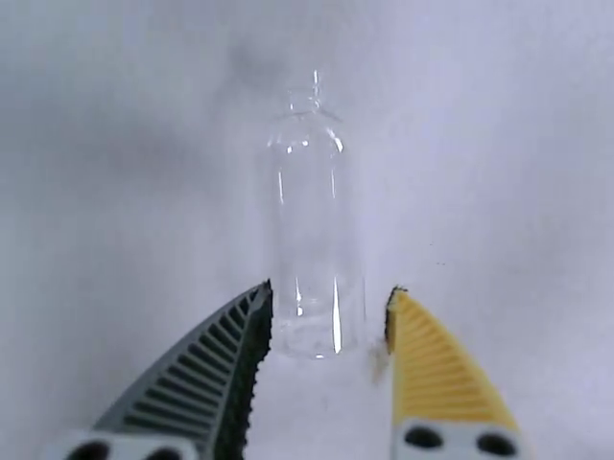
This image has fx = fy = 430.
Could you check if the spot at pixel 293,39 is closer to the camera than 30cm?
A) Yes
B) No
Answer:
A) Yes
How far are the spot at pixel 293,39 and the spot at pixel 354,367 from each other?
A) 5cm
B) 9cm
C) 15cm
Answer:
C) 15cm
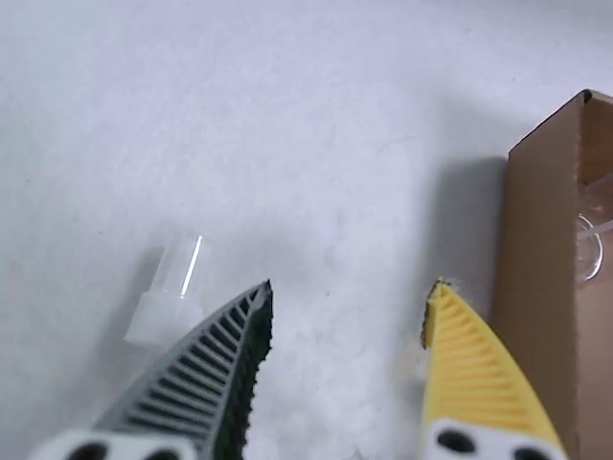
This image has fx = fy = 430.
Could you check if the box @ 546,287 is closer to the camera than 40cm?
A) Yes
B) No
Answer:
A) Yes
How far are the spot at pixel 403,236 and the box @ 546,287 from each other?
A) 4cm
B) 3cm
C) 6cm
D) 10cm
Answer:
C) 6cm
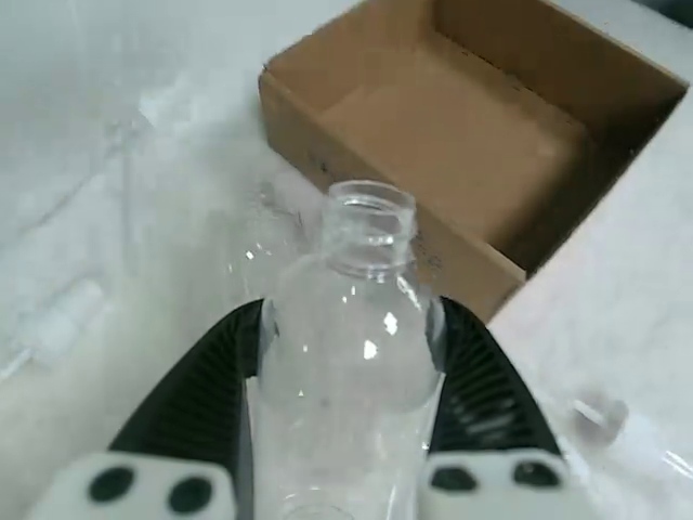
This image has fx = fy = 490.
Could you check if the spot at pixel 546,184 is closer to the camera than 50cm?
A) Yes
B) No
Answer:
A) Yes
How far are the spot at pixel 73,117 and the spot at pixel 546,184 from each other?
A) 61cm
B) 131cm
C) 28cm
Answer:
C) 28cm
